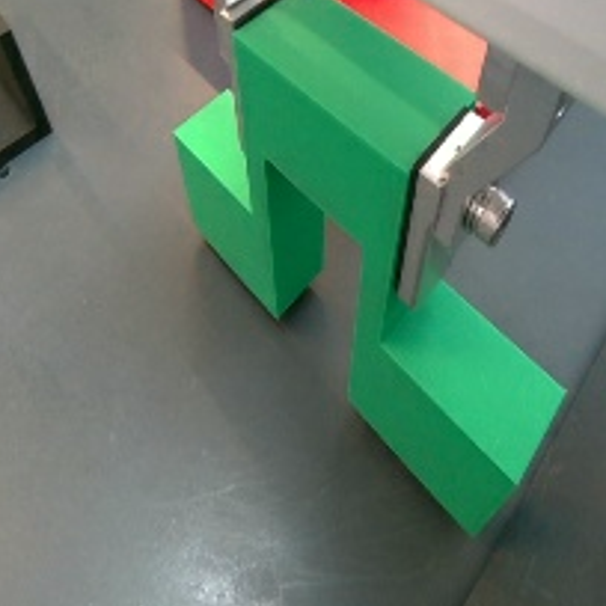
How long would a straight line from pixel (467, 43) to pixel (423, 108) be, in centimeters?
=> 12.3
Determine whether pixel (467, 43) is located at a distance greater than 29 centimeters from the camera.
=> no
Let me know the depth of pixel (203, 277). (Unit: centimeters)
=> 22.5
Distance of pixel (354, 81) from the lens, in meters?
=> 0.121
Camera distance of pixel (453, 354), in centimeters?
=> 14.8
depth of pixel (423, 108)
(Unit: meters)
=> 0.115
